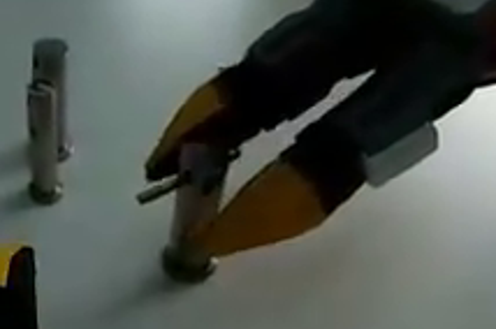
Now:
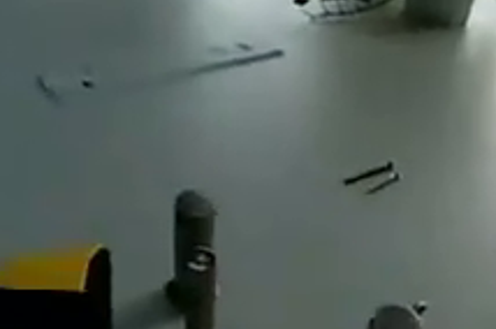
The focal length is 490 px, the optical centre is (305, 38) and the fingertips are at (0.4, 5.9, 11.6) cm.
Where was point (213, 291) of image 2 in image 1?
[57, 136]
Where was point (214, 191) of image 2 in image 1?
[92, 68]
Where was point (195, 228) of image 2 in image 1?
[46, 67]
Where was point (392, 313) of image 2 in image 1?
[204, 150]
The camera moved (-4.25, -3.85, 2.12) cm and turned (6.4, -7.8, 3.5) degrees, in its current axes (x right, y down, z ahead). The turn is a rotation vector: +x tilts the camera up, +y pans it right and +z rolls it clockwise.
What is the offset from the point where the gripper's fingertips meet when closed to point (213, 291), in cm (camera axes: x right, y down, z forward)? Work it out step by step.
In image 1: (57, 136)
Lens distortion: too large to triangulate
Estimated depth ≈ 18.4 cm
Right of the camera ≈ -3.9 cm
Down from the camera ≈ 10.7 cm
From the fingertips = (right, down, depth) - fingertips = (-3.9, 10.7, 18.4) - (0.4, 5.9, 11.6) = (-4.3, 4.8, 6.8) cm
Would closing now pinch that exact spot? no
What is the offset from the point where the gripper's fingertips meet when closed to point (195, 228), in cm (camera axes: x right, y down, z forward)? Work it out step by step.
In image 1: (46, 67)
Lens distortion: too large to triangulate
Estimated depth ≈ 20.6 cm
Right of the camera ≈ -5.0 cm
Down from the camera ≈ 8.6 cm
From the fingertips = (right, down, depth) - fingertips = (-5.0, 8.6, 20.6) - (0.4, 5.9, 11.6) = (-5.4, 2.7, 9.0) cm
Would closing now pinch that exact spot? no
